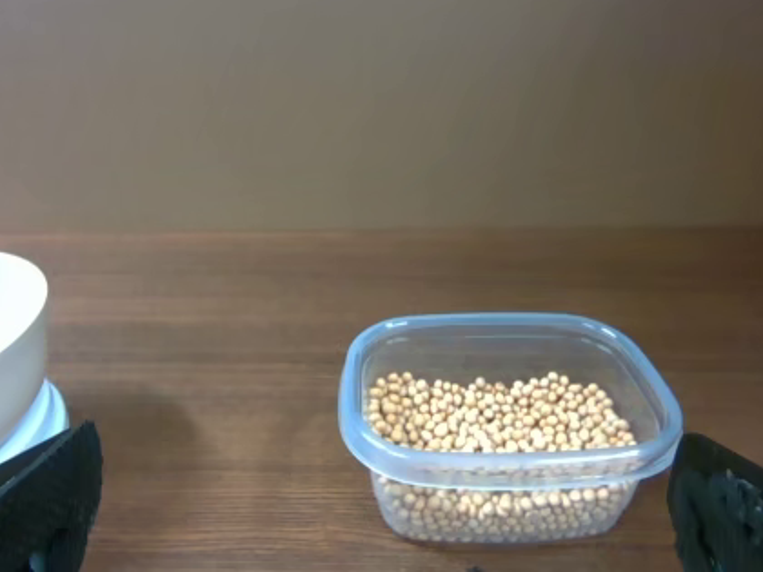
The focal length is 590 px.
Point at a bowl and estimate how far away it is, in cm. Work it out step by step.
Location: (544, 496)
Opposite edges: (340, 427), (682, 427)
Span in pixels = 682 - 340 = 342 px
Actual span ~ 15.3 cm
Depth = focal length * actual span / span in pixels = 590 * 15.3 / 342 = 26.4 cm
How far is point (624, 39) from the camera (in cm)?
56.4
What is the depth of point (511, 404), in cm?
33.8
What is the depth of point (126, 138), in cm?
58.5
